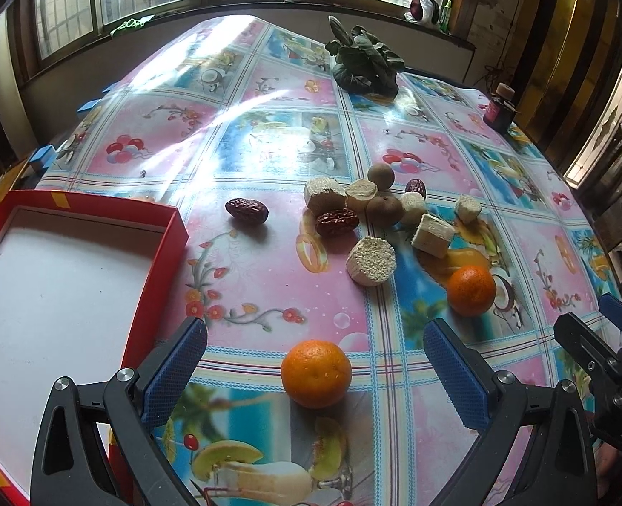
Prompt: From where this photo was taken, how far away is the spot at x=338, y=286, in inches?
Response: 6.4 inches

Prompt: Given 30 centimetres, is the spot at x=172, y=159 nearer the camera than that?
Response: yes

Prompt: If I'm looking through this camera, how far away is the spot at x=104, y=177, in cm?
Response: 19.9 centimetres

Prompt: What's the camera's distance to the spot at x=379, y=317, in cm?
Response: 15.3 centimetres

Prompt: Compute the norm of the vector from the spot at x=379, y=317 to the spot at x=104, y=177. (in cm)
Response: 28.1 centimetres

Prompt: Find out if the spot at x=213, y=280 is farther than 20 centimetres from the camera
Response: no

